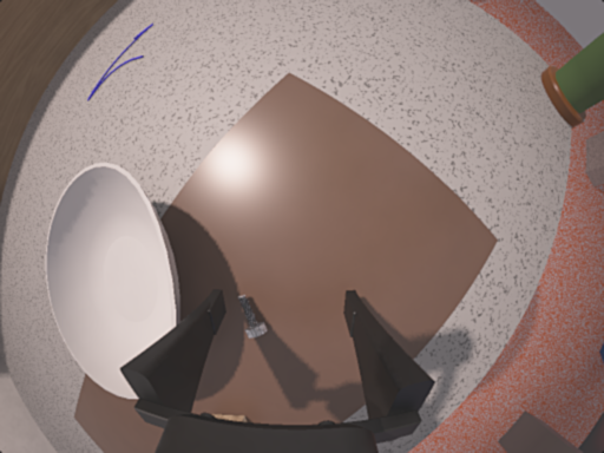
What is the depth value of the bowl at <110, 273>? I need it in cm.
~16.8 cm
What is the depth value of the spot at pixel <543, 208>? I need it in cm.
~14.0 cm
What is the depth value of the bolt at <254, 327>? I need it in cm.
~14.6 cm
What is the depth value of the spot at pixel <544, 207>? I need it in cm.
~14.0 cm
